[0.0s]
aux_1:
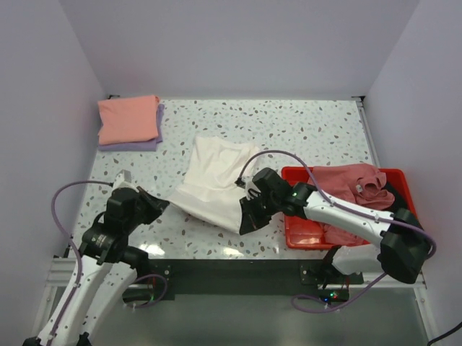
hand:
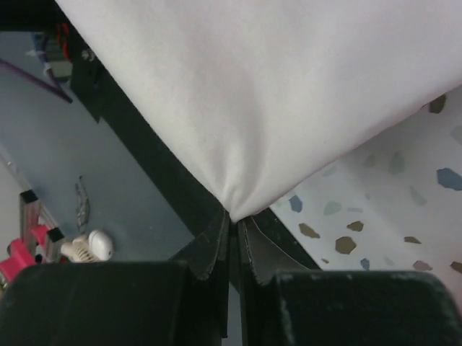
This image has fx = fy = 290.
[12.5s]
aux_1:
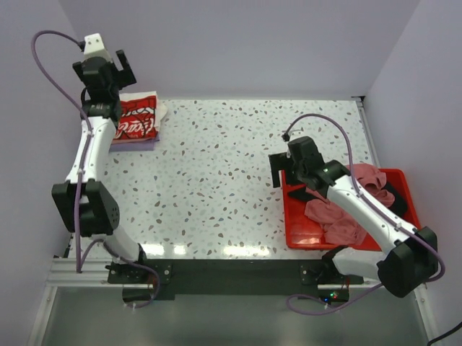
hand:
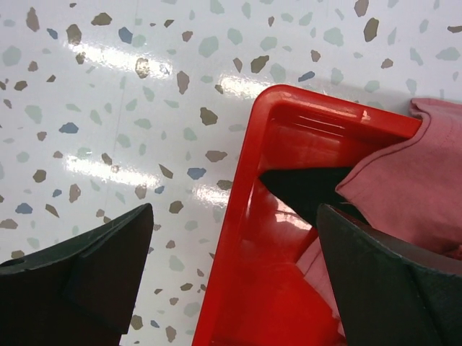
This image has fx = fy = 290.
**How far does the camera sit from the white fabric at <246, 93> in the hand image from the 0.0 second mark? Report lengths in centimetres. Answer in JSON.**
{"value_cm": 13.5}

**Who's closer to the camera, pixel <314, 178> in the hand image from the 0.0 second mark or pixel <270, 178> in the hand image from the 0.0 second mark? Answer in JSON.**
{"value": "pixel <270, 178> in the hand image from the 0.0 second mark"}

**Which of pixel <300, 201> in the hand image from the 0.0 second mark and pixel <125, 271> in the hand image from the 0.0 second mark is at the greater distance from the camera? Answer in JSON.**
{"value": "pixel <300, 201> in the hand image from the 0.0 second mark"}

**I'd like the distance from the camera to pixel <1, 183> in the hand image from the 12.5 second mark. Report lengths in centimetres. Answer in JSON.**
{"value_cm": 29.4}

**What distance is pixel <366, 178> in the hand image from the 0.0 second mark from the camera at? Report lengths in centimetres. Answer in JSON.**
{"value_cm": 19.4}

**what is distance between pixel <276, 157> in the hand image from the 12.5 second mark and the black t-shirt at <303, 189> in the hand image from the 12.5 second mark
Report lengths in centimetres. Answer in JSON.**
{"value_cm": 4.0}

